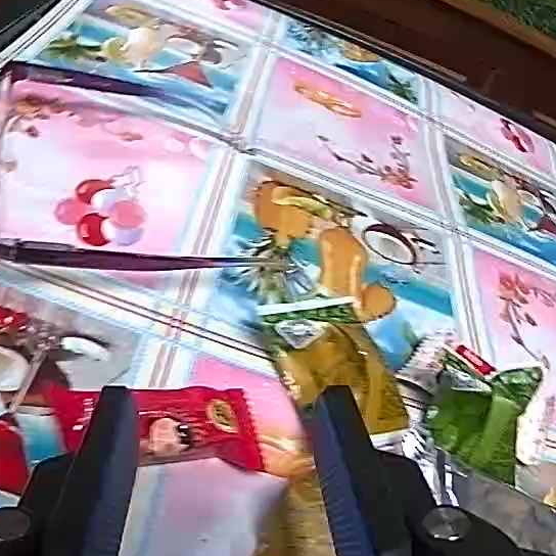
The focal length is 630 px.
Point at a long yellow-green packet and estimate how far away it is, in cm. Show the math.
Position in the image: (318, 342)
Opposite edges: (288, 390), (375, 346)
Span in pixels = sqrt((375 - 288)^2 + (390 - 346)^2) = 97 px
Actual span ≈ 3.7 cm
Depth = focal length * actual span / span in pixels = 630 * 3.7 / 97 = 24.0 cm
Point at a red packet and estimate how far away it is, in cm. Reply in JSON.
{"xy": [187, 420], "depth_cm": 19.2}
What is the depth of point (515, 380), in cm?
23.1
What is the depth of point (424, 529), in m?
0.08
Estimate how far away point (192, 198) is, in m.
0.31
